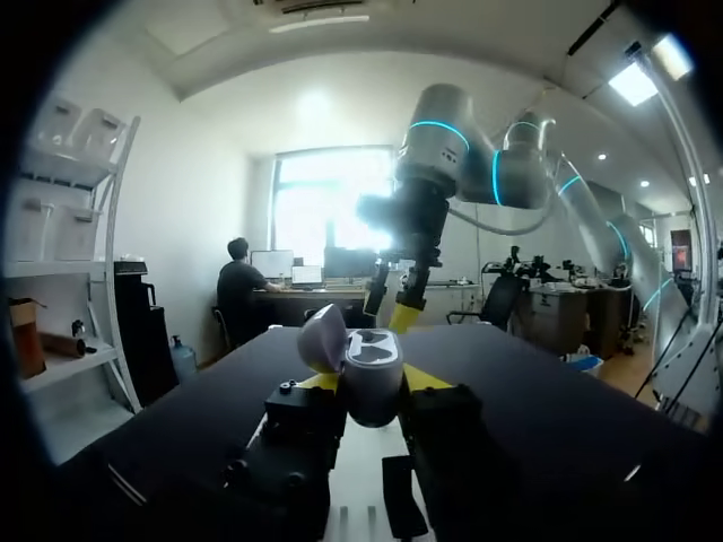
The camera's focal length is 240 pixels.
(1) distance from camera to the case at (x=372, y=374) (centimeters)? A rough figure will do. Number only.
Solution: 9
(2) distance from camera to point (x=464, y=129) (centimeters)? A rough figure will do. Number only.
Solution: 27
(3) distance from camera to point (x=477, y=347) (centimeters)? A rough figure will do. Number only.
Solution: 48
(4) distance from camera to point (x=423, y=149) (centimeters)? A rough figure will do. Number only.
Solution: 27
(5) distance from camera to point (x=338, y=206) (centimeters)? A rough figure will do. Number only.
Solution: 291
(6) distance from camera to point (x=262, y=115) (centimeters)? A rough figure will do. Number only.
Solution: 194
